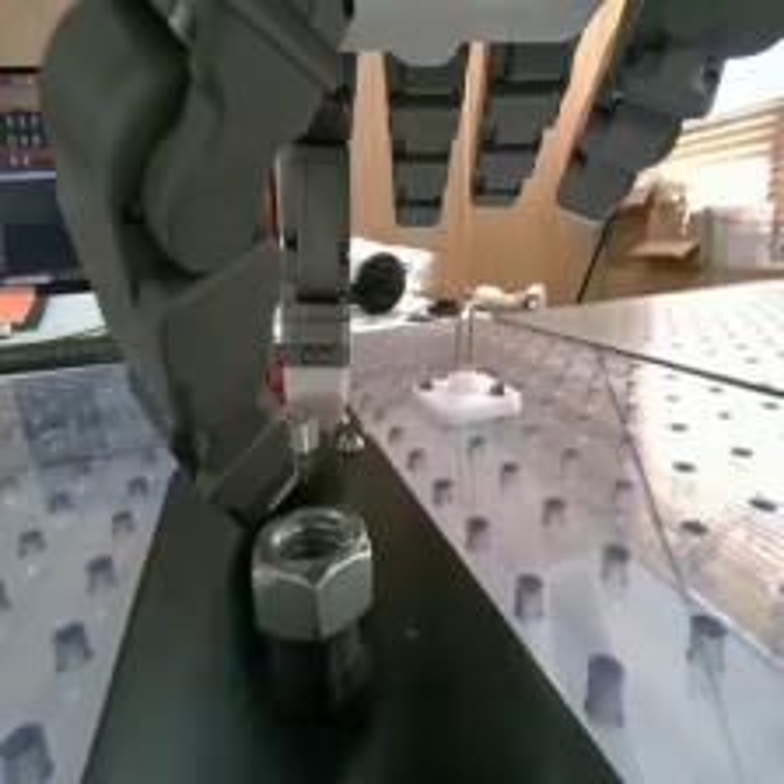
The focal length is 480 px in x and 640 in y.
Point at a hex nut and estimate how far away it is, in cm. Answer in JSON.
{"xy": [313, 568], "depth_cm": 7.1}
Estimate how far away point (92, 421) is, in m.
0.249
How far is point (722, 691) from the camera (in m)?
0.081
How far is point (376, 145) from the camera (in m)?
2.539
